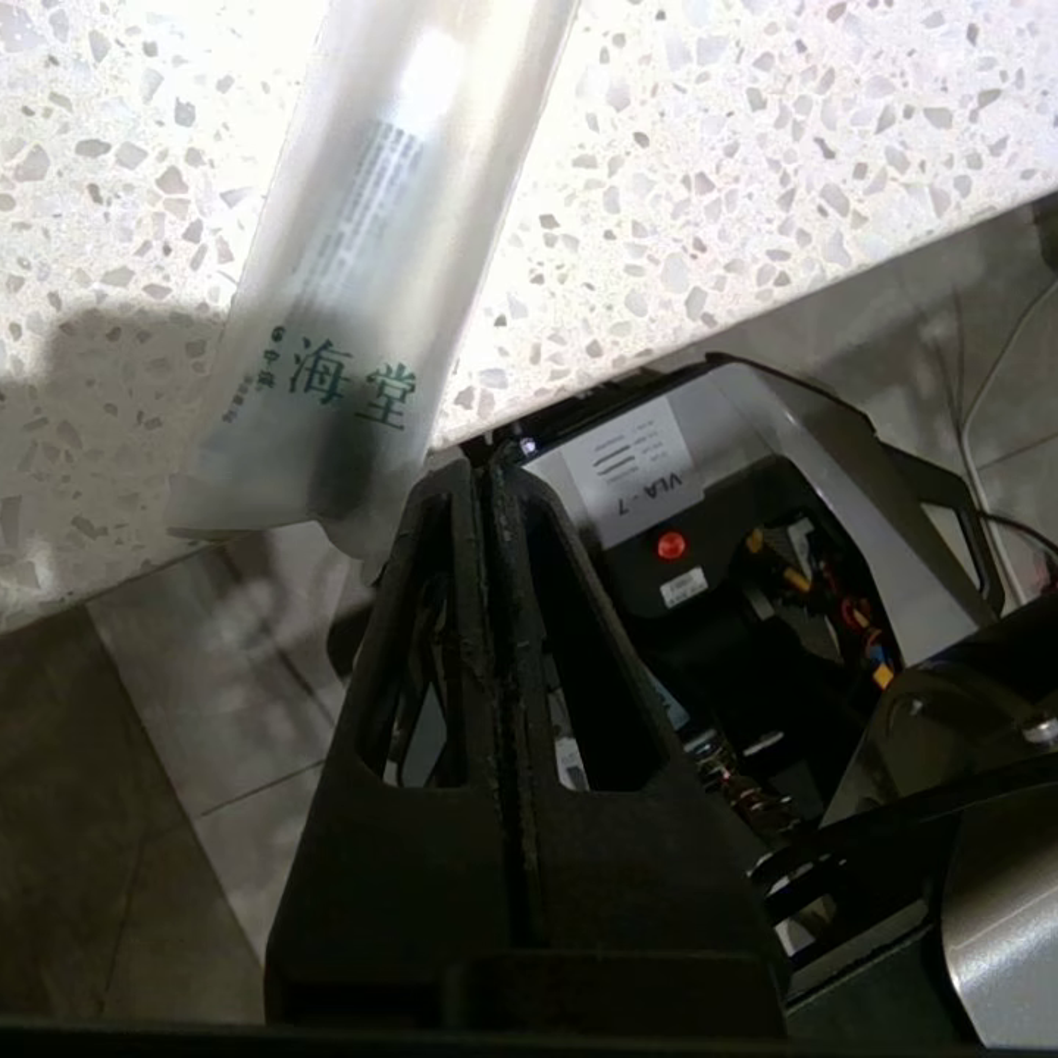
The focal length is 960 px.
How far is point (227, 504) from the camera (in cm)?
14.6
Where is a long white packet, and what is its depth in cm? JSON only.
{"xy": [429, 71], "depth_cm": 13.6}
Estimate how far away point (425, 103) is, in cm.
13.6
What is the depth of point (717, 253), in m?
0.159
